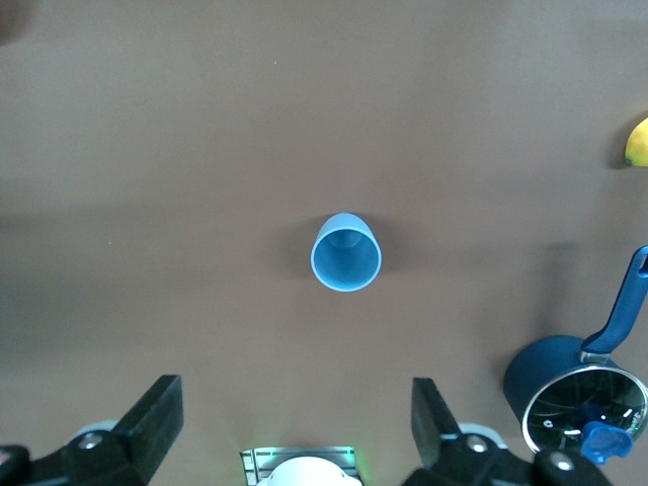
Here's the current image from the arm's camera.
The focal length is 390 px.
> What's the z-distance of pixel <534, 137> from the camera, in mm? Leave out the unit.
486
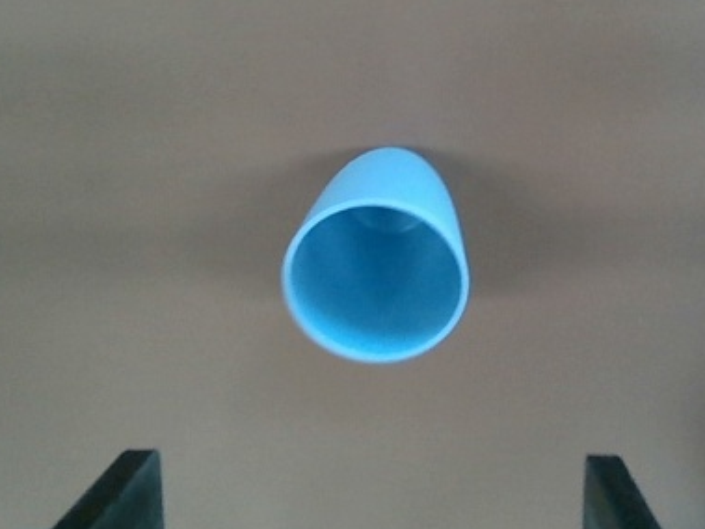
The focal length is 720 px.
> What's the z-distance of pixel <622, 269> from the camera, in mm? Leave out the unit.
402
